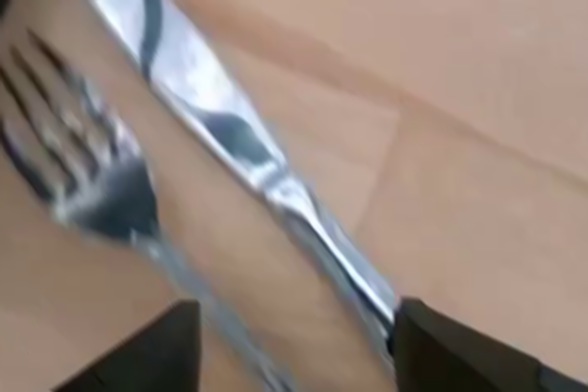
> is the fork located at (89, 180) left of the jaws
Yes
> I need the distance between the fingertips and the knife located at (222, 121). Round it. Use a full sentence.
Right now, the knife located at (222, 121) is 7 centimeters from the gripper tips.
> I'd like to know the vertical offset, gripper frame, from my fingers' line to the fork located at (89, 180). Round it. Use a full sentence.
The gripper's vertical error to the fork located at (89, 180), expressed in its own frame, is 2 centimeters up.
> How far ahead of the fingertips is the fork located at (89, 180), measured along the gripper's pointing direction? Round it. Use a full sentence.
To be level with the fork located at (89, 180), the gripper must still advance 5 centimeters.
